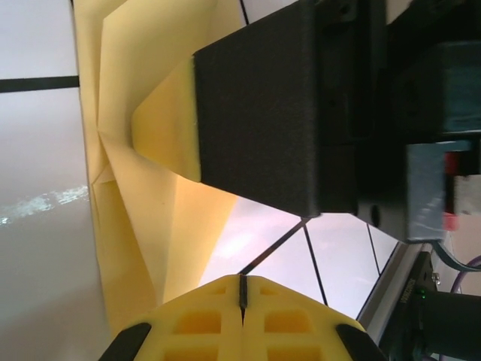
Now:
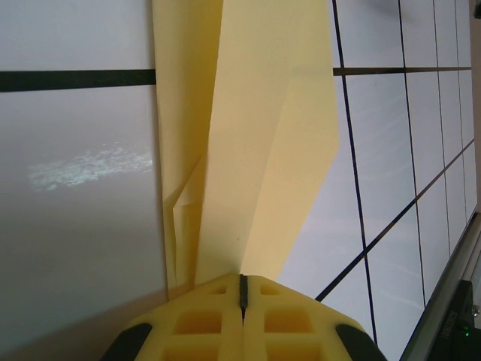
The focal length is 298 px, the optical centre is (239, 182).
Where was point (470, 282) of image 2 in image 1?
[428, 253]
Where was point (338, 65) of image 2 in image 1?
hidden
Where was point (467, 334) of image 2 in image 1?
[423, 296]
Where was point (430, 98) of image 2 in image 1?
hidden
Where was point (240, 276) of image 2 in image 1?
on the gripper
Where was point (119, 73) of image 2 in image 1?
[51, 79]
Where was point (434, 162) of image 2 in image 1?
hidden
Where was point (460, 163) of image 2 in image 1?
hidden
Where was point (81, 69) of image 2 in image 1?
[18, 77]
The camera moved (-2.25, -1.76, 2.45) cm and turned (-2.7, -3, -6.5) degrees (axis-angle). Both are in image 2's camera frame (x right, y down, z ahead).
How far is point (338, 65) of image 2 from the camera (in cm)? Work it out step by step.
Same point in image 1: hidden, so can't triangulate
Depth ≈ 14.7 cm
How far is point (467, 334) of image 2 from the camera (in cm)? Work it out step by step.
Same point in image 1: (423, 296)
Lens distortion: small
Corrected for the turn = (423, 296) rotated by (2.7, 3, 6.5) degrees = (428, 305)
Shift in x = 428 - 467 = -39 px
Pixels from centre = 428 - 239 = 189 px
Depth = (focal length · move right - pixels from centre · move ahead) / shift = (298 · (-2.25) - 189 · 2.45) / (-39) = (-670.5 - 463.05) / (-39) = -1133.55 / (-39) = 29.1 cm
